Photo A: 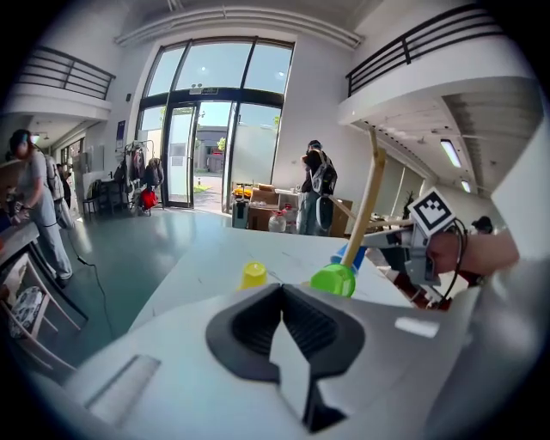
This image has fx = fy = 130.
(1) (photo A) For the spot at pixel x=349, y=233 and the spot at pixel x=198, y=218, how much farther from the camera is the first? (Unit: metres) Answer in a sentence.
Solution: How much farther the spot at pixel x=349, y=233 is than the spot at pixel x=198, y=218 from the camera: 0.91 m.
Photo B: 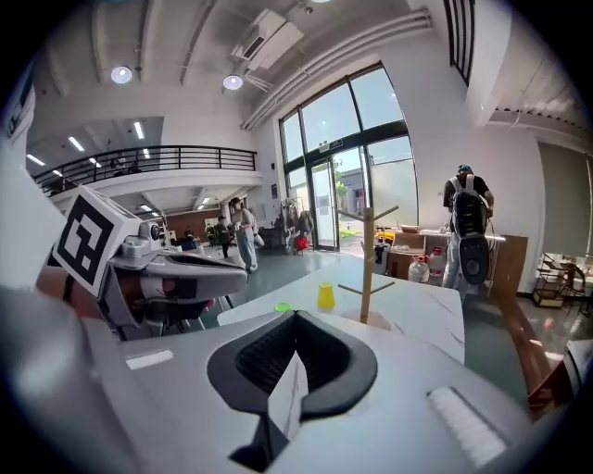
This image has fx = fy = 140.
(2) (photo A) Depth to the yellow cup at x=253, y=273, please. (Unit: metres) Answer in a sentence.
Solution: The camera sees the yellow cup at x=253, y=273 at a depth of 0.25 m.
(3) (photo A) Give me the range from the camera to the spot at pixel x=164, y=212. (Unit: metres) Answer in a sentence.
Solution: The distance from the camera to the spot at pixel x=164, y=212 is 2.35 m.
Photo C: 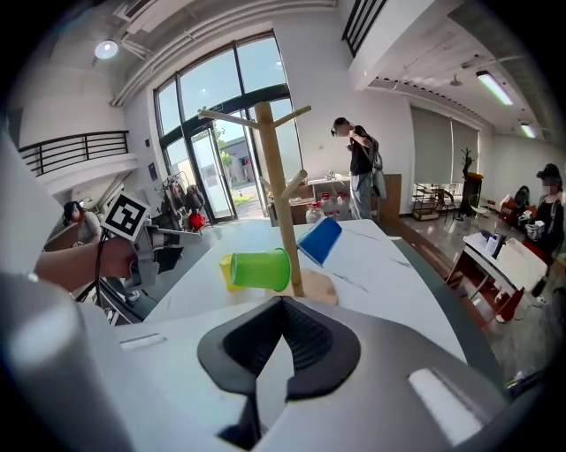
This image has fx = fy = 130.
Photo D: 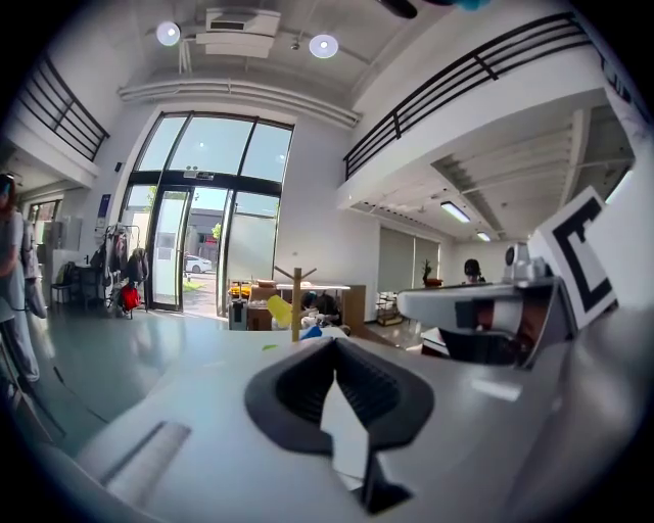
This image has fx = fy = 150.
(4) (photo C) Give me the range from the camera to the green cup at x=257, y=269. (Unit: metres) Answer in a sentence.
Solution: The camera is separated from the green cup at x=257, y=269 by 0.18 m.
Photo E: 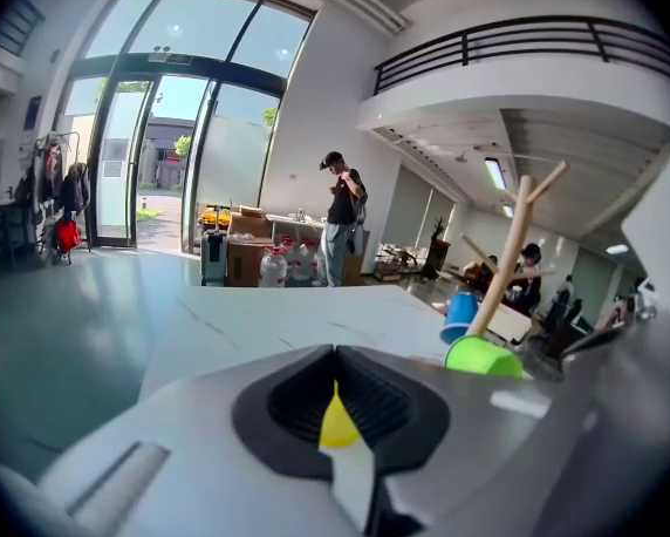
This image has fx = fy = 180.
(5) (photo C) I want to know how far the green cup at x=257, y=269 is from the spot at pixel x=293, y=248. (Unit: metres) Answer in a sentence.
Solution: The vector from the green cup at x=257, y=269 to the spot at pixel x=293, y=248 has a length of 0.07 m.
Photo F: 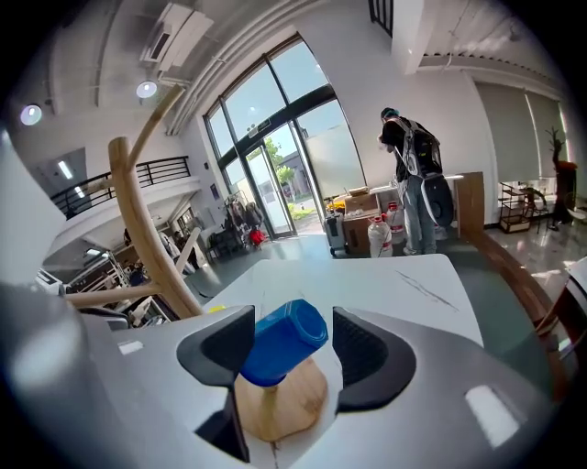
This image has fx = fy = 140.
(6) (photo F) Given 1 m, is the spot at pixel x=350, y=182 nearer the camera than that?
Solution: No.
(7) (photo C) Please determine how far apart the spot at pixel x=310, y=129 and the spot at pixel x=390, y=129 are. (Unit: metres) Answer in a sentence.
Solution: The distance of the spot at pixel x=310, y=129 from the spot at pixel x=390, y=129 is about 1.56 m.
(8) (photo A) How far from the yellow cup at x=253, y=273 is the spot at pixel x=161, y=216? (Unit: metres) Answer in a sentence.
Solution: Measured point to point, the spot at pixel x=161, y=216 and the yellow cup at x=253, y=273 are 3.10 m apart.
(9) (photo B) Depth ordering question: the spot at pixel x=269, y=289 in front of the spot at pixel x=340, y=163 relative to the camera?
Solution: Yes.
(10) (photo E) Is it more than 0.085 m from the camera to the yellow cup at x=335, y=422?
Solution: Yes.
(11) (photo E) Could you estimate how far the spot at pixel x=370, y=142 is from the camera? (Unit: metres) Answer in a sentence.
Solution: From the look of it, the spot at pixel x=370, y=142 is 2.58 m from the camera.
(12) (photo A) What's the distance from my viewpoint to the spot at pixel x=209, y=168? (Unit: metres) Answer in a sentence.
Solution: The spot at pixel x=209, y=168 appears at a camera distance of 2.56 m.
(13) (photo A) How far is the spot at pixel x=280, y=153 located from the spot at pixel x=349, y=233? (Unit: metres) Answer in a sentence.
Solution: The real-world distance between the spot at pixel x=280, y=153 and the spot at pixel x=349, y=233 is approximately 2.69 m.
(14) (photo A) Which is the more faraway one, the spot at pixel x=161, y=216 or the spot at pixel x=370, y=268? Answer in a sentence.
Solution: Between the spot at pixel x=161, y=216 and the spot at pixel x=370, y=268, the greater distance from the camera belongs to the spot at pixel x=161, y=216.
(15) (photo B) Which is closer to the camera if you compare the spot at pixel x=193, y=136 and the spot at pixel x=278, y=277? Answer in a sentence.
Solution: Comparing the spot at pixel x=193, y=136 with the spot at pixel x=278, y=277, the nearer to the camera is the spot at pixel x=278, y=277.
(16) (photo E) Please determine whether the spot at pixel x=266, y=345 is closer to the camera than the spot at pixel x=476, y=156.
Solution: Yes.
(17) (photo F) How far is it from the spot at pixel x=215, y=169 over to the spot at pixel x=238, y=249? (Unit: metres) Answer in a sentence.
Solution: Between the spot at pixel x=215, y=169 and the spot at pixel x=238, y=249, the distance is 2.47 m.
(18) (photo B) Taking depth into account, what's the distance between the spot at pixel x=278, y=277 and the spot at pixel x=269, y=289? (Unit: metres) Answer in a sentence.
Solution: The spot at pixel x=278, y=277 and the spot at pixel x=269, y=289 sit about 0.44 m from each other.
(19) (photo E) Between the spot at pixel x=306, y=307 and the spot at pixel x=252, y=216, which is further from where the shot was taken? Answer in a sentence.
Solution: Of the pair the spot at pixel x=252, y=216 and the spot at pixel x=306, y=307, the one farther out is the spot at pixel x=252, y=216.
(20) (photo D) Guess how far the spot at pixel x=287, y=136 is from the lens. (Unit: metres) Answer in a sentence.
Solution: Measured from the camera, the spot at pixel x=287, y=136 is 3.00 m away.
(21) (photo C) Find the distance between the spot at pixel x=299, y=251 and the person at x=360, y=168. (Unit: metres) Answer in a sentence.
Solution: The straight-line distance between the spot at pixel x=299, y=251 and the person at x=360, y=168 is 1.52 m.
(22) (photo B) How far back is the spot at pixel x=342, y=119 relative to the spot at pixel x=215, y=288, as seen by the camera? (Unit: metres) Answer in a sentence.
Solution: From the camera, the spot at pixel x=342, y=119 is more distant than the spot at pixel x=215, y=288 by 2.48 m.
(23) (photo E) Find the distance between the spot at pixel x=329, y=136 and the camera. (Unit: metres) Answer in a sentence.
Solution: The spot at pixel x=329, y=136 lies at roughly 2.25 m from the camera.
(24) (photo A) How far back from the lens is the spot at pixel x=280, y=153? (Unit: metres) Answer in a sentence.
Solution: From the lens, the spot at pixel x=280, y=153 is about 2.45 m away.
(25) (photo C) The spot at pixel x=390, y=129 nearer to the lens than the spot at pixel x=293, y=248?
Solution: No.
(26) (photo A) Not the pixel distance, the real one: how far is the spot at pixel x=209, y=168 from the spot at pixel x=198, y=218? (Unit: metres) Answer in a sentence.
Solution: A string stretched from the spot at pixel x=209, y=168 to the spot at pixel x=198, y=218 would measure 1.15 m.
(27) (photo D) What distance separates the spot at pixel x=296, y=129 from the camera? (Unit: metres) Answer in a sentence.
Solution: From the look of it, the spot at pixel x=296, y=129 is 2.88 m from the camera.
